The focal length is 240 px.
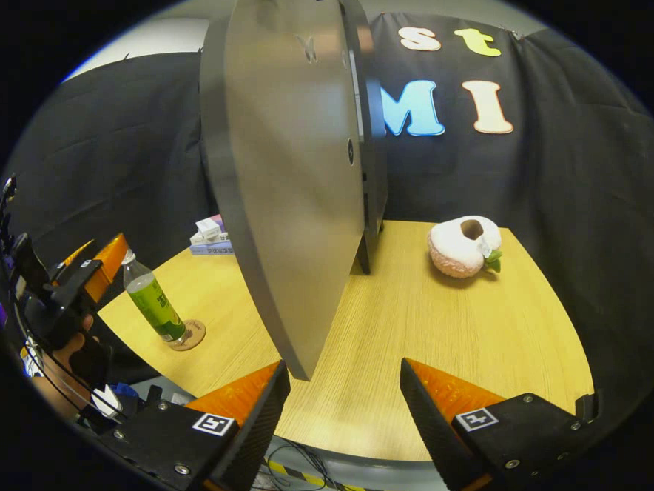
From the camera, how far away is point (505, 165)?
0.638 metres

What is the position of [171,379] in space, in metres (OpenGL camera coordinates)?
(-0.269, -0.247, -0.271)

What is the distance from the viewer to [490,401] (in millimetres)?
66

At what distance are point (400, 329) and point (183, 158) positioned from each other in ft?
4.248

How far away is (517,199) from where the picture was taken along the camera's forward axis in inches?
25.86

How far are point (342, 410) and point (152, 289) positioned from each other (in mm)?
338

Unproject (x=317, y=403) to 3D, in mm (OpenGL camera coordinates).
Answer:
(-16, -230, -242)

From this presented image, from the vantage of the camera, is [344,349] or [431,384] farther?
[344,349]

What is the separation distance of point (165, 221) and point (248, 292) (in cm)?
86.5

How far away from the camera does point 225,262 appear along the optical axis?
628 millimetres

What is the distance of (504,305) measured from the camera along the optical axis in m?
0.341

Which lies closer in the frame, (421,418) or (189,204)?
(421,418)

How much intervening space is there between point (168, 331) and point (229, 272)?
276 mm

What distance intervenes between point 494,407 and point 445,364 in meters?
0.259

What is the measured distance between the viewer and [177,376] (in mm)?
279

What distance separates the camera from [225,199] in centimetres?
10.1

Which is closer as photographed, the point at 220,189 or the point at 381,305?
the point at 220,189

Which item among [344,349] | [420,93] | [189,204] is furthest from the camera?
[189,204]

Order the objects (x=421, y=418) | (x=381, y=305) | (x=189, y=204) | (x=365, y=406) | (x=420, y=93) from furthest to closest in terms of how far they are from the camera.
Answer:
(x=189, y=204)
(x=420, y=93)
(x=381, y=305)
(x=365, y=406)
(x=421, y=418)

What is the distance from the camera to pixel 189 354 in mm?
328

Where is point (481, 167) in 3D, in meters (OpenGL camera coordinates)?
(0.552, 0.331, -0.682)

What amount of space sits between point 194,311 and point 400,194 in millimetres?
774

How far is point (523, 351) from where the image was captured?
0.238 metres
